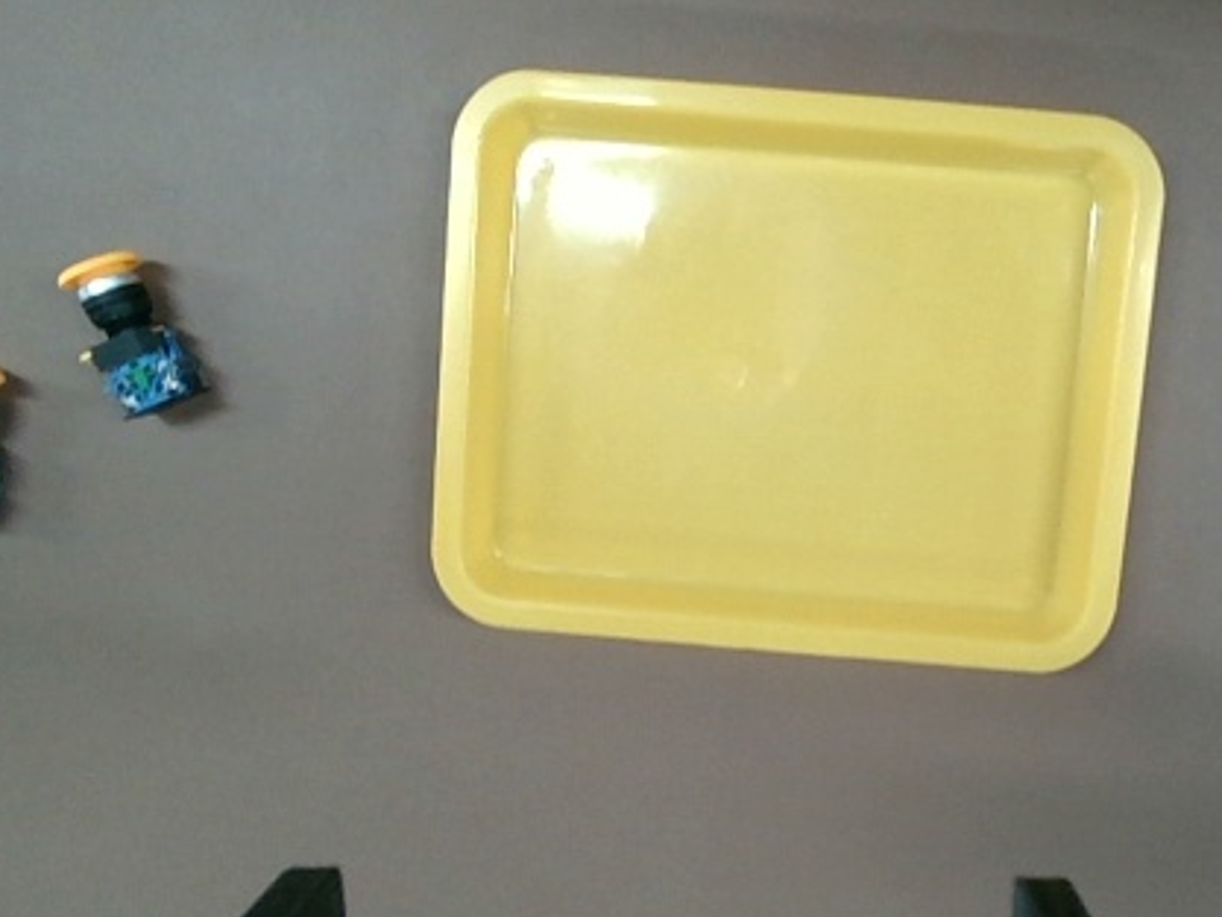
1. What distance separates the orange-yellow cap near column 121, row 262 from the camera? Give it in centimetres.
54.3 cm
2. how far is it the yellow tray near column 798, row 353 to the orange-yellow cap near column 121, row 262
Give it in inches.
13.0 in
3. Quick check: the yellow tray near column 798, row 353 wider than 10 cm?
yes
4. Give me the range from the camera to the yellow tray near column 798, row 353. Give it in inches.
22.3 in
